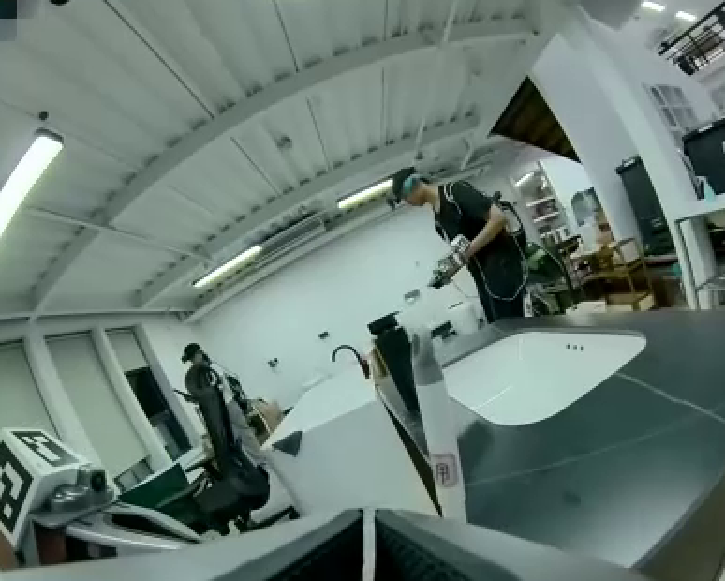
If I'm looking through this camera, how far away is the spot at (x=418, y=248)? 451 cm
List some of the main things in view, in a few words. Sink, dark countertop, two people, ceiling lights, marker cube
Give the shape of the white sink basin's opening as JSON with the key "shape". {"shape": "rounded rectangle"}
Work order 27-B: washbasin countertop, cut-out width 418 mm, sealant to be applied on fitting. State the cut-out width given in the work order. The work order gives a cut-out width of 418 mm.
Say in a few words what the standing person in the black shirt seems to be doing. Handling a device beside a sink counter
